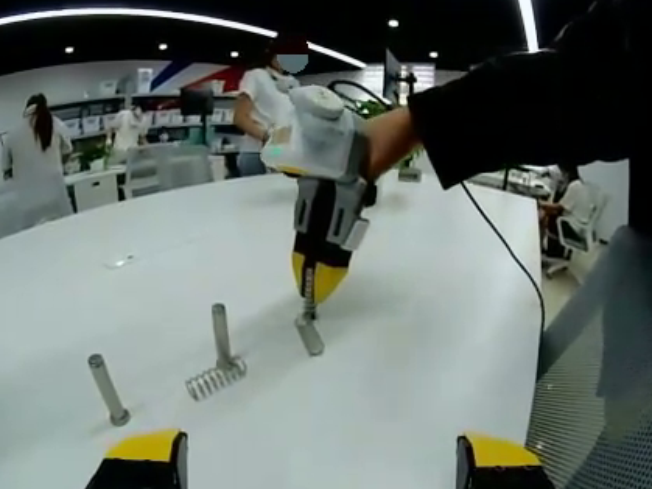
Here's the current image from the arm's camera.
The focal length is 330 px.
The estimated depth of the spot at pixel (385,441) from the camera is 0.193 m.
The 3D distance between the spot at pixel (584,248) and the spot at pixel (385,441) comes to 3.201 m.
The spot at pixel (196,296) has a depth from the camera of 0.379 m.
